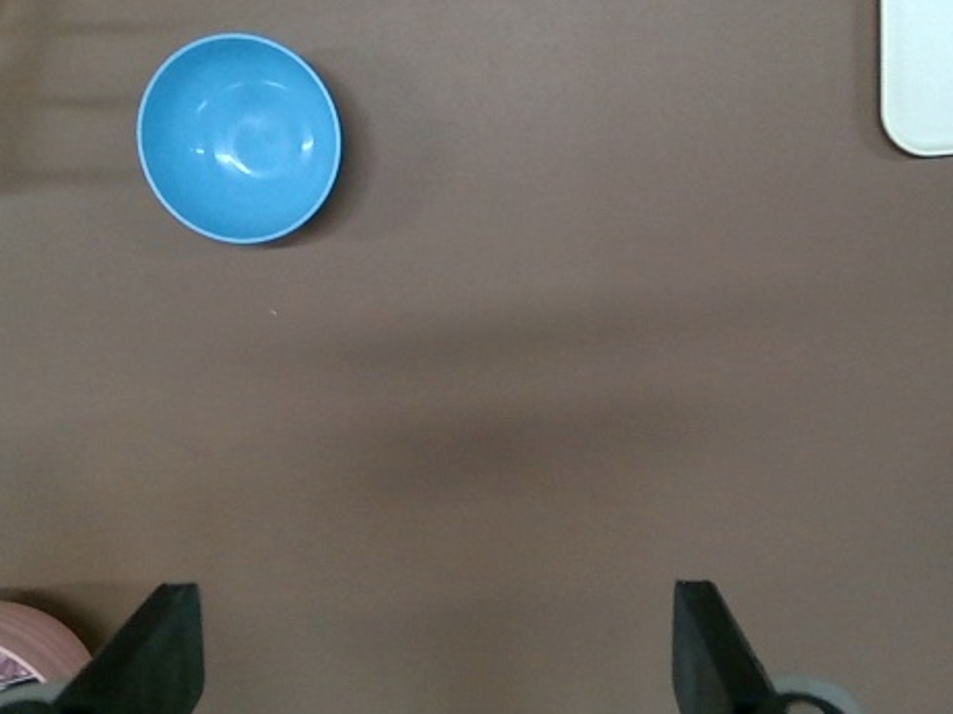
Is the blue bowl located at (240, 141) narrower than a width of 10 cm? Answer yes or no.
no
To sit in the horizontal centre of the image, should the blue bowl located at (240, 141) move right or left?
right
